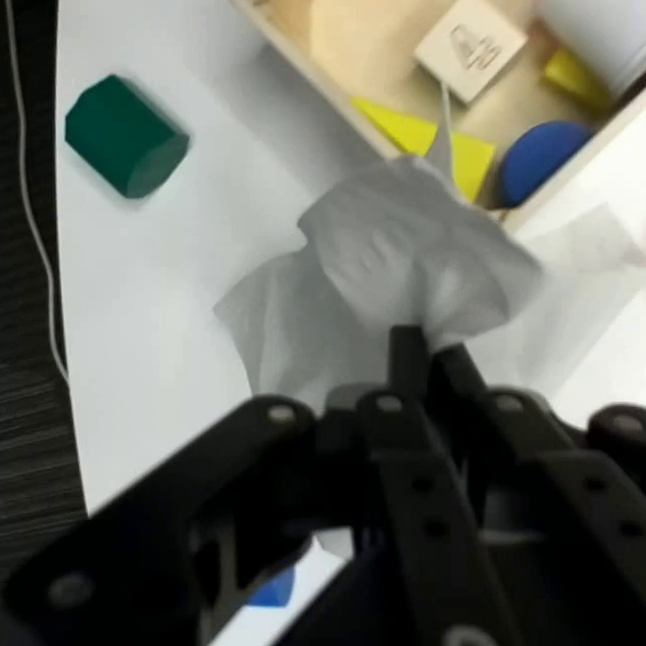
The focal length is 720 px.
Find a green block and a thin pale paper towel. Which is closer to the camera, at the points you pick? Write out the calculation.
Green block: at (125, 139), depth ≈ 29.9 cm
Thin pale paper towel: at (416, 251), depth ≈ 17.0 cm
Comparison: 17.0 < 29.9
Closer to the camera: thin pale paper towel
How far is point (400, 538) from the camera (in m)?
0.086
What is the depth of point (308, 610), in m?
0.085
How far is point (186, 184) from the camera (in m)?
0.335
